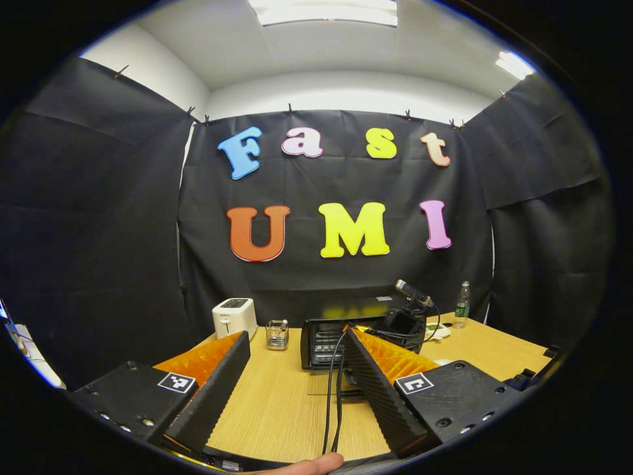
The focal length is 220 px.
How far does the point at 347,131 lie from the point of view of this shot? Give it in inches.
39.5 inches
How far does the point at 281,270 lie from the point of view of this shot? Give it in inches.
35.1 inches
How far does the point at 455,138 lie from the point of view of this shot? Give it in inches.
38.4 inches
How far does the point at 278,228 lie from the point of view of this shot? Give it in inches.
36.2 inches
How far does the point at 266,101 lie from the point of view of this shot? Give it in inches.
49.9 inches
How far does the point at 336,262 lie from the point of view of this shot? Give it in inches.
35.3 inches
